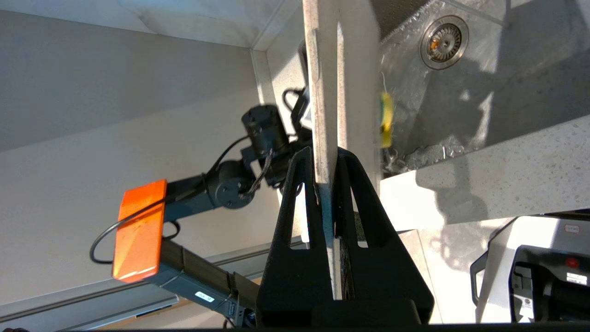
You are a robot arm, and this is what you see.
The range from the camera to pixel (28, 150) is 59 cm.
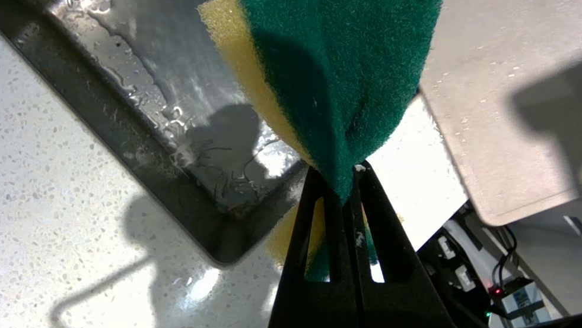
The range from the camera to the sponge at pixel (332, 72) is 9 cm.
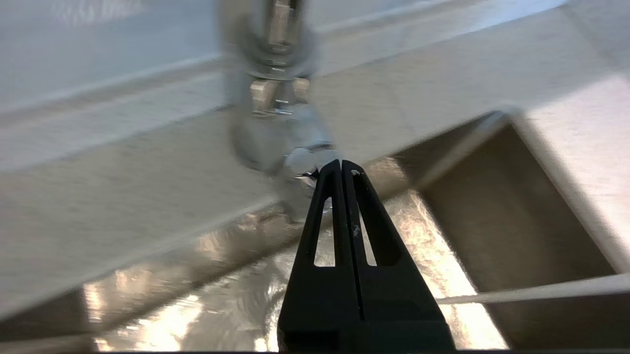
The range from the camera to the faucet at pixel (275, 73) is 16 cm.
